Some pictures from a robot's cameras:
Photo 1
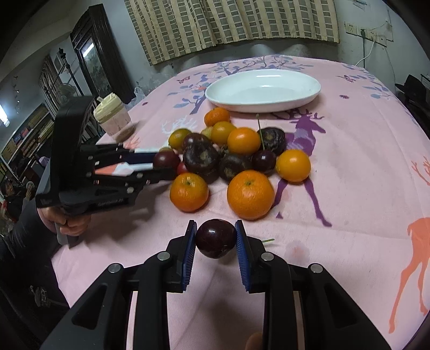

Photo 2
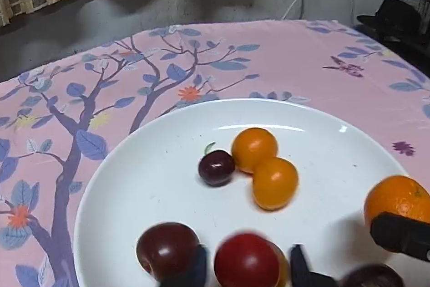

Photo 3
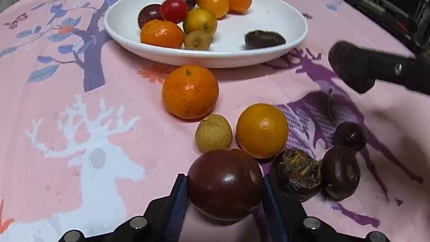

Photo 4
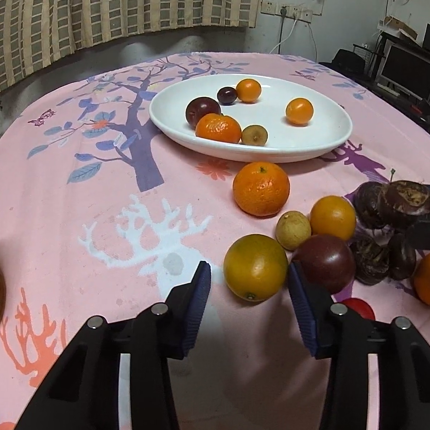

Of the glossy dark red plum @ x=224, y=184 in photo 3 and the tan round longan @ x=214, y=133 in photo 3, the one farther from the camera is the tan round longan.
